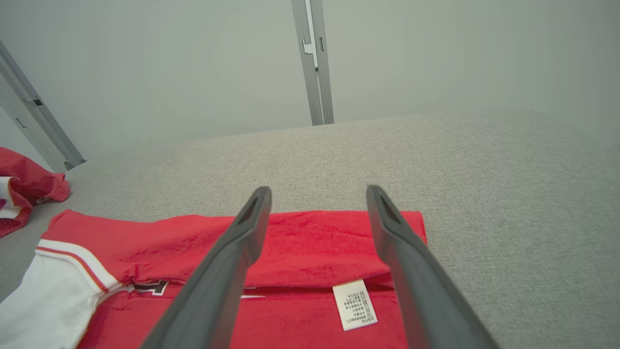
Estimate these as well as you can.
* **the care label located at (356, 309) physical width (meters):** 0.025
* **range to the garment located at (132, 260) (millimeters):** 225
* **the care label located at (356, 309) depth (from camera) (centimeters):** 17.8
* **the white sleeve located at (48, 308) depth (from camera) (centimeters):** 20.6
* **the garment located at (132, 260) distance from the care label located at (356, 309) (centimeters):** 21.1
